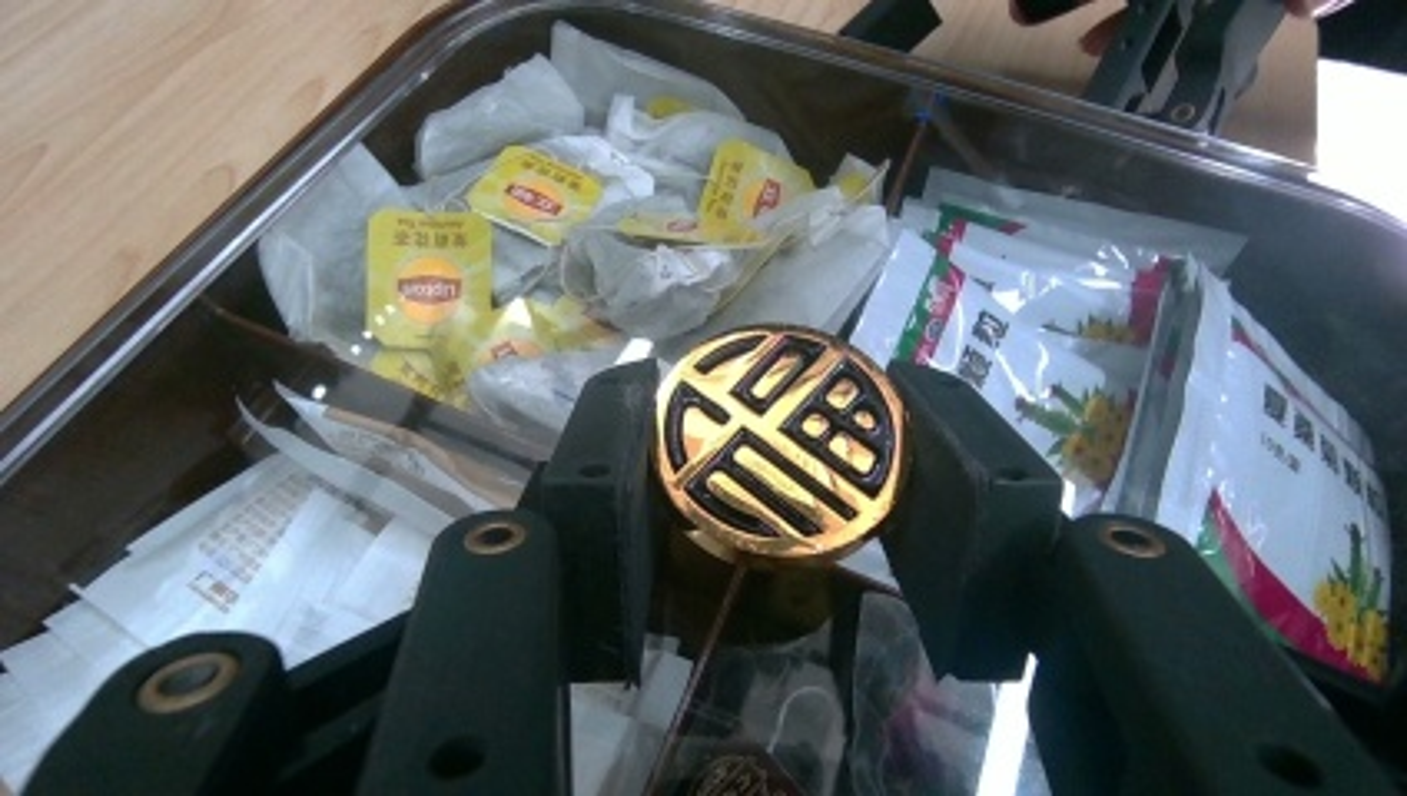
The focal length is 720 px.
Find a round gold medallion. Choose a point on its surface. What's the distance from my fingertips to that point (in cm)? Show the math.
Where the fingertips would meet: at (765, 446), depth ~ 11.4 cm
Round gold medallion: at (778, 409), depth ~ 9.1 cm
Forward = object depth - fingertip depth = 9.1 - 11.4 = -2.3 cm
Right of the fingertips ~ 0.0 cm
Down from the fingertips ~ -0.6 cm
Straight-line distance = sqrt(forward**2 + right**2 + down**2) = sqrt((-2.3)**2 + 0.0**2 + (-0.6)**2) = 2.4 cm
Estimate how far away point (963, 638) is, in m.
0.078
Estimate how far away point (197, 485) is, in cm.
16.2
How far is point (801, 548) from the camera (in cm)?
8.3
